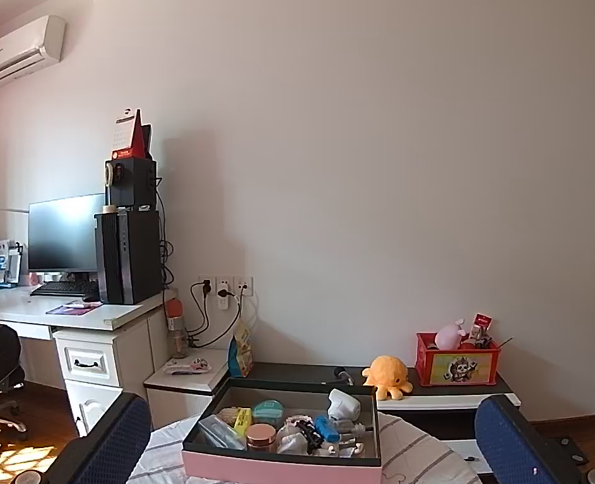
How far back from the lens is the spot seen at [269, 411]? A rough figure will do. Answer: 2 feet.
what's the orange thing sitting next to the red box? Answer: a soft toy octopus
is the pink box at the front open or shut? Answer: open
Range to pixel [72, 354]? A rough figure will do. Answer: 4 feet.
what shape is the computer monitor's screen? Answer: rectangular
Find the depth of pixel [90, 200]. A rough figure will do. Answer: 5 feet.
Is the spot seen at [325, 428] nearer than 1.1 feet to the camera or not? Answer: No.
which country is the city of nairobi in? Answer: nairobi is in kenya.
